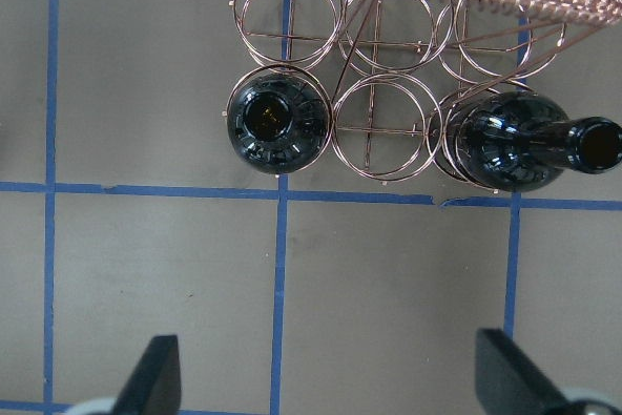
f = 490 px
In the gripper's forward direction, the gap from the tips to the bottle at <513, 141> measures 6 inches.
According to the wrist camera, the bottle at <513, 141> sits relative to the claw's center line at 2 inches up.
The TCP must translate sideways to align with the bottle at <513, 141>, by 5 inches to the right.
